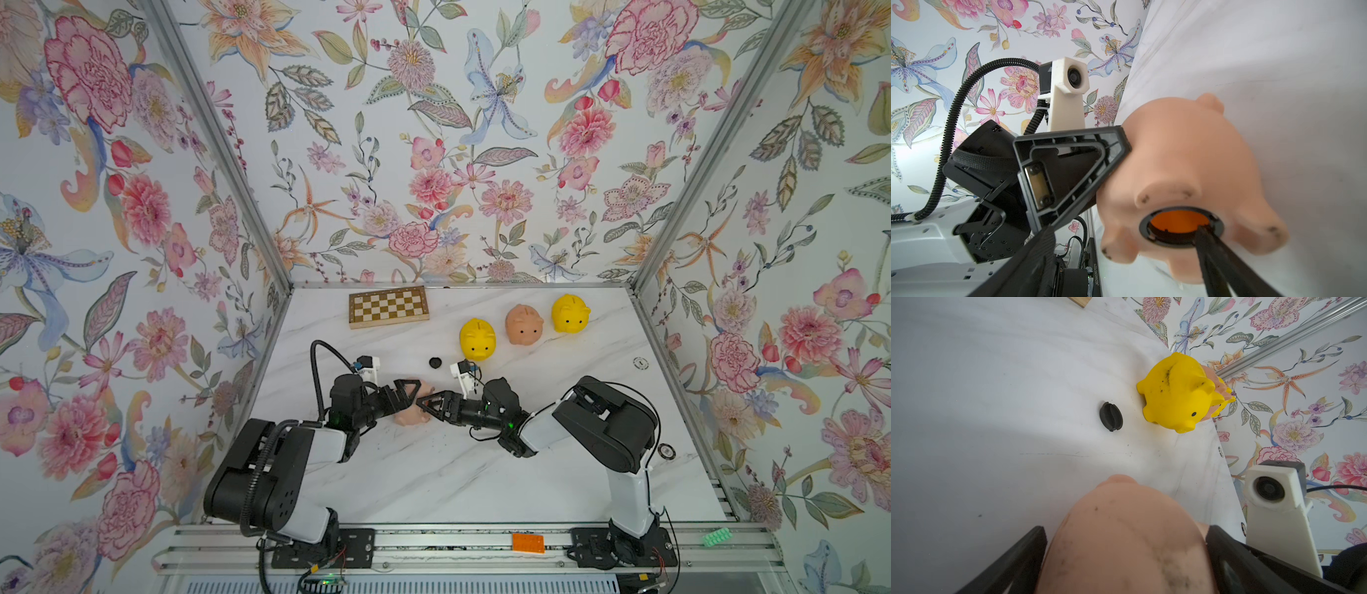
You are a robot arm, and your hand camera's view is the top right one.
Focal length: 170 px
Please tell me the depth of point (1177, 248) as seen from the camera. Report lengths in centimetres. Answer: 10 centimetres.
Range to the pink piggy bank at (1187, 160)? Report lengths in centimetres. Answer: 8 centimetres.
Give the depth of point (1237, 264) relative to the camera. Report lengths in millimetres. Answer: 66 millimetres.
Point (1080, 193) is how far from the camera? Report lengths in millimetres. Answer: 102 millimetres.
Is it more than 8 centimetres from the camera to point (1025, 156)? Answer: Yes.
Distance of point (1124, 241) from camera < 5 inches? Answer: Yes.
